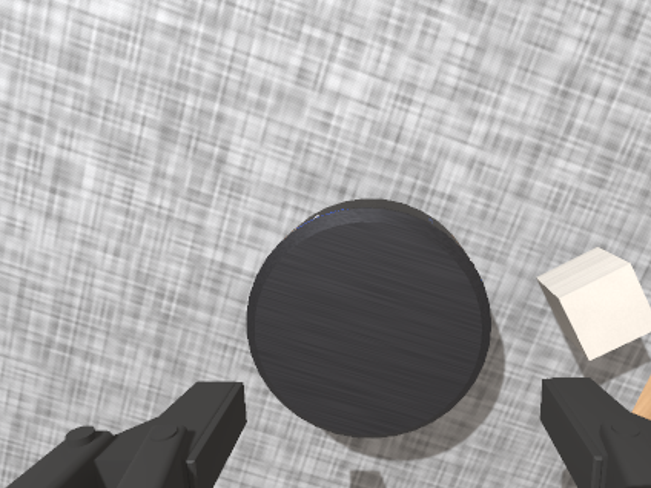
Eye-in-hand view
distance camera the spot at (103, 287)
0.207 metres
Estimate the distance that separates the can at pixel (369, 319) and the block at pixel (598, 303).
0.080 metres
depth from camera for the can at pixel (369, 319)
0.158 metres
